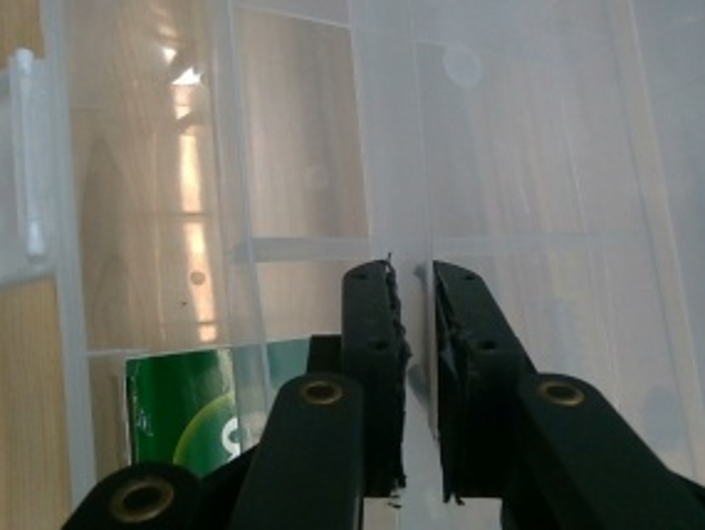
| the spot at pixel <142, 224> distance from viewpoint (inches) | 10 |
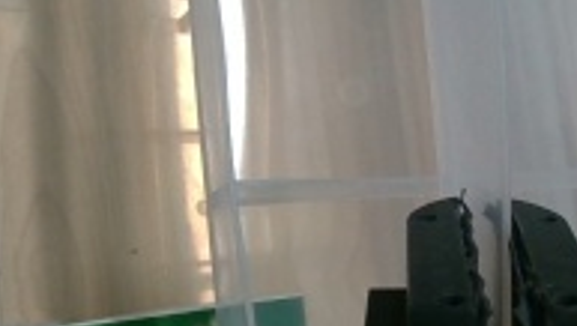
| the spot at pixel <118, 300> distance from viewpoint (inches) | 11 |
